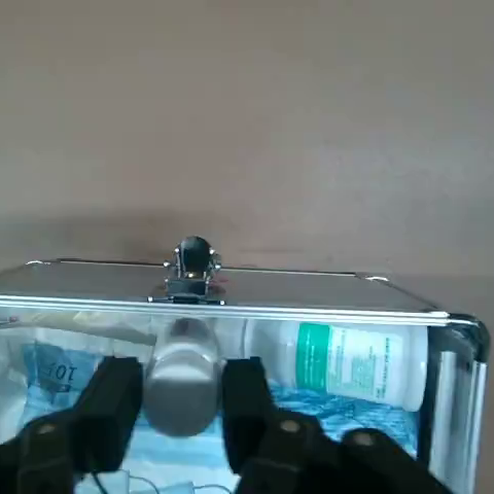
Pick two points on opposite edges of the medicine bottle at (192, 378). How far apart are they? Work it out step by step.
Real span ≈ 2.4 cm
Edges: (145, 373), (220, 381)
Span in pixels = sqrt((220 - 145)^2 + (381 - 373)^2) = 75 px
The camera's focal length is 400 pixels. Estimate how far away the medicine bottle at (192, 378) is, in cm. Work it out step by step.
Distance from the camera = focal length * real span / span in pixels = 400 * 2.4 / 75 = 12.8 cm
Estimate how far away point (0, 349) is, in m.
0.197
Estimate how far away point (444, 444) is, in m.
0.175
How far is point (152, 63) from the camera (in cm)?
27.6
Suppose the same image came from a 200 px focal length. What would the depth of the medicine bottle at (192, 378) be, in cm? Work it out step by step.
Distance from the camera = focal length * real span / span in pixels = 200 * 2.4 / 75 = 6.4 cm
